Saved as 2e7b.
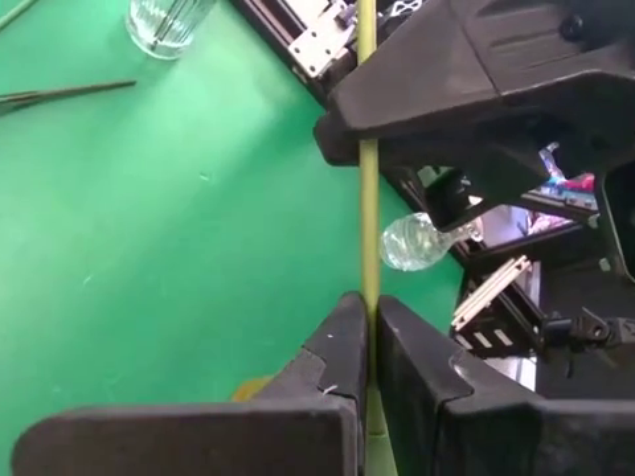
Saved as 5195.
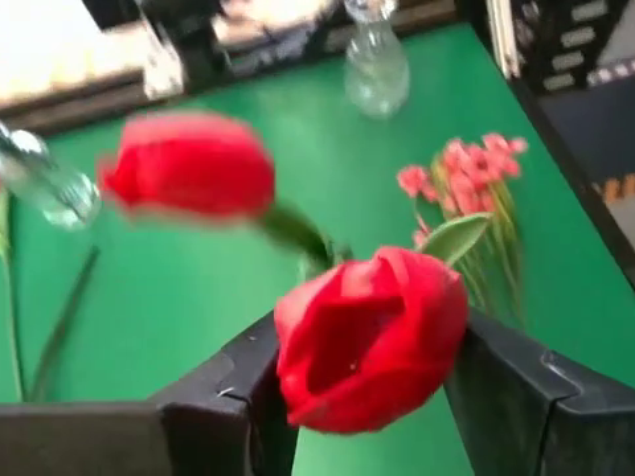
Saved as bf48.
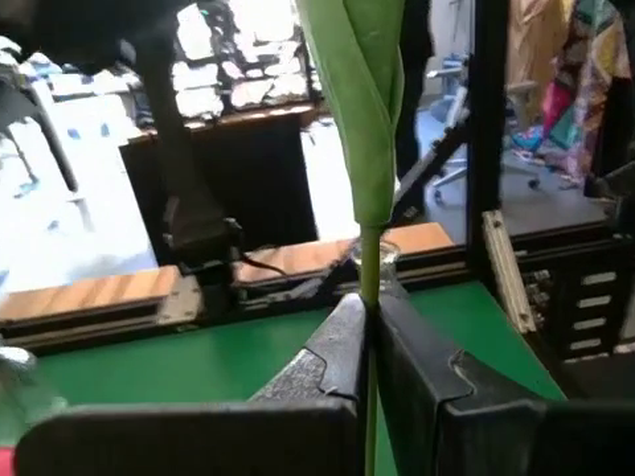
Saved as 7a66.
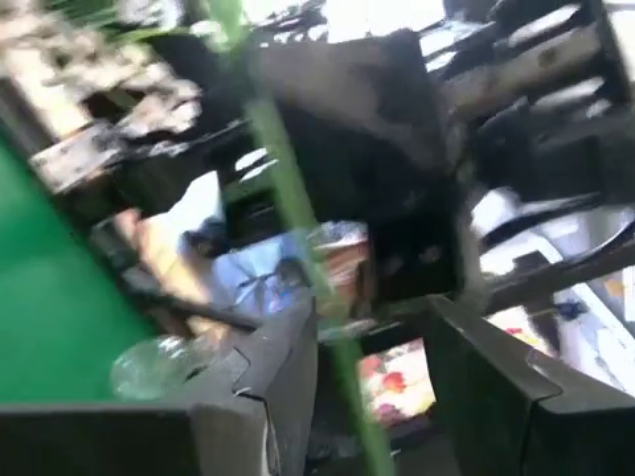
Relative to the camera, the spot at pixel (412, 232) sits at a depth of 8 inches.
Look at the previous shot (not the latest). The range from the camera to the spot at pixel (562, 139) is 105 inches.
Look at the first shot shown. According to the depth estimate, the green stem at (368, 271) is 4 inches from the camera.
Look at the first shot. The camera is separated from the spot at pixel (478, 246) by 28 inches.
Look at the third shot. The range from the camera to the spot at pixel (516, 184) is 111 inches.
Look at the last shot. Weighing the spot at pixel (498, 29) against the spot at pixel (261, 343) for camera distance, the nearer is the spot at pixel (261, 343).
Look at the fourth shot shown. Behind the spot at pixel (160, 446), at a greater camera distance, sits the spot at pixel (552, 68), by 5 inches.
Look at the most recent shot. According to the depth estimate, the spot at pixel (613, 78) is 6 inches from the camera.
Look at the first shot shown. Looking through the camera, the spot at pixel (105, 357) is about 13 inches away.
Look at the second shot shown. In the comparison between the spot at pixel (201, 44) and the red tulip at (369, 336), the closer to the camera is the red tulip at (369, 336).
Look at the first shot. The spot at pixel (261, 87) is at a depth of 21 inches.
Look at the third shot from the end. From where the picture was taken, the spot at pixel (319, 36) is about 22 inches away.
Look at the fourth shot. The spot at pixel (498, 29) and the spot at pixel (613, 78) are 2 inches apart.
